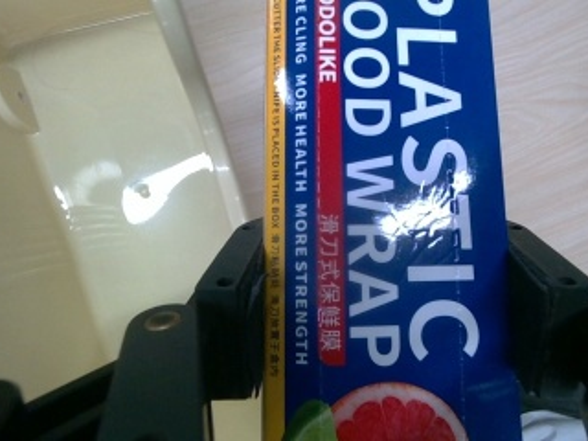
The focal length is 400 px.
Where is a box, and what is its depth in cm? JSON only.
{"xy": [386, 239], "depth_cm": 8.6}
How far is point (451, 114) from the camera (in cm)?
9.3
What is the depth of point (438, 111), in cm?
9.2
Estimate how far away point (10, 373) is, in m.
0.225
